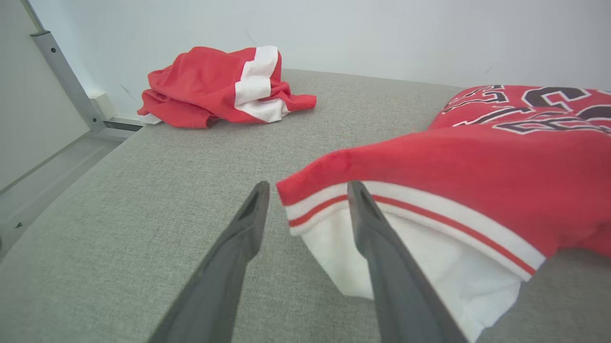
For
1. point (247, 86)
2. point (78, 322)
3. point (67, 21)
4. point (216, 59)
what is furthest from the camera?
point (67, 21)

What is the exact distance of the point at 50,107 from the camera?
1.968ft

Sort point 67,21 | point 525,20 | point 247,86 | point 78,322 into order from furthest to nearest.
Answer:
point 67,21
point 525,20
point 247,86
point 78,322

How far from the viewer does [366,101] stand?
314mm

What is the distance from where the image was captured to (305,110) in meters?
0.291

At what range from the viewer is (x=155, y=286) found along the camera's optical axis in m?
0.157

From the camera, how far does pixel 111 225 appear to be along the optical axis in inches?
7.29

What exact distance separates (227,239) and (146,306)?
0.124m

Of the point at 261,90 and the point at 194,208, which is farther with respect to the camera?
the point at 261,90

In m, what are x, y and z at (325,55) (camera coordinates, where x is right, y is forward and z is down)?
(0.048, 0.553, -0.312)

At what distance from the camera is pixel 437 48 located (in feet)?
1.646

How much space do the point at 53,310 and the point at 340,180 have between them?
0.217 m

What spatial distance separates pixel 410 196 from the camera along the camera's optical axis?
0.126m

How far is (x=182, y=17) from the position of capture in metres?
0.554

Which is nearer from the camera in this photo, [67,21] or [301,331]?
[301,331]

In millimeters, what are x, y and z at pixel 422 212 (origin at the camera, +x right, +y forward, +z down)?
(64, 126, 16)

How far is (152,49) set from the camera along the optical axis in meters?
0.614

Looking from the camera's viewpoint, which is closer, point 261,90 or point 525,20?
point 261,90

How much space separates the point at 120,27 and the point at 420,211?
0.854 m

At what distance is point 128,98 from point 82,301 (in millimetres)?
802

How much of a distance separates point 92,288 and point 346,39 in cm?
60.1

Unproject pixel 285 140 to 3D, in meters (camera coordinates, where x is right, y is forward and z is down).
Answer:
(-0.022, 0.249, -0.047)

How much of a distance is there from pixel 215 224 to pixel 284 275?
6.9 cm
